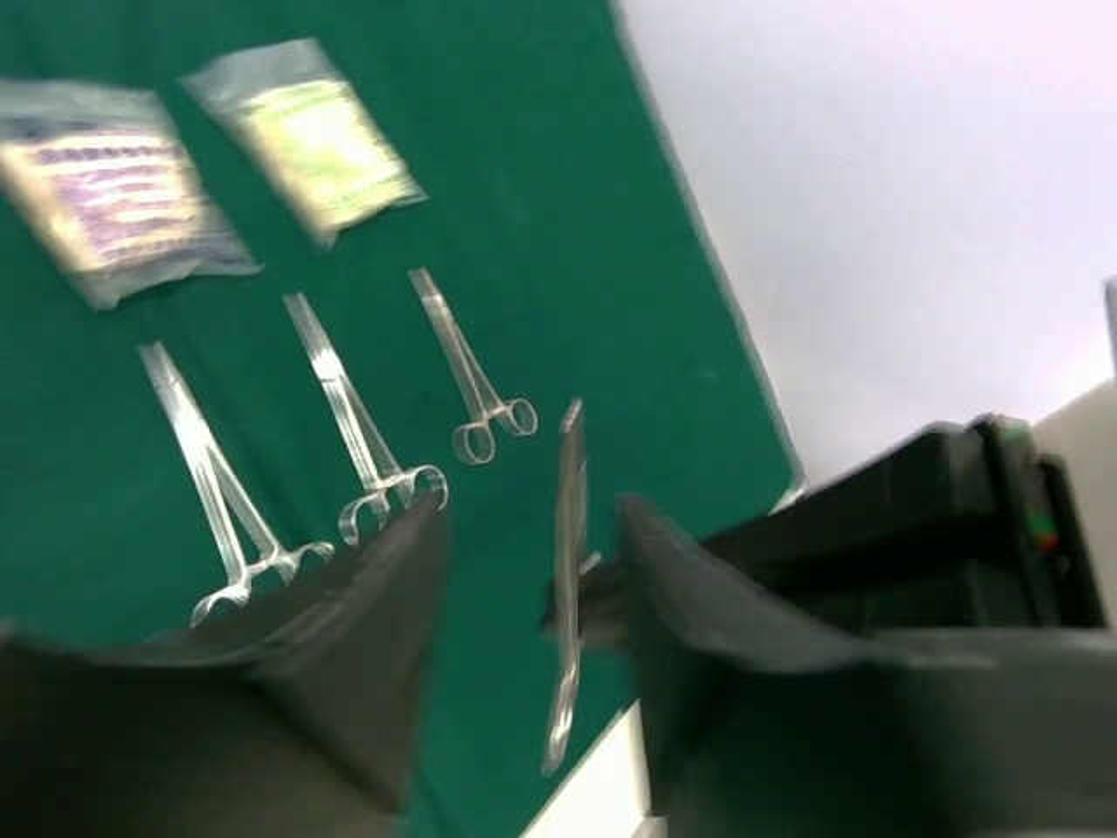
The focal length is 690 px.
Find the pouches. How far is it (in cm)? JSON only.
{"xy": [114, 184], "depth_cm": 32.2}
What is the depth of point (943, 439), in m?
0.146
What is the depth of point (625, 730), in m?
0.520
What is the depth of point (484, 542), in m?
0.464
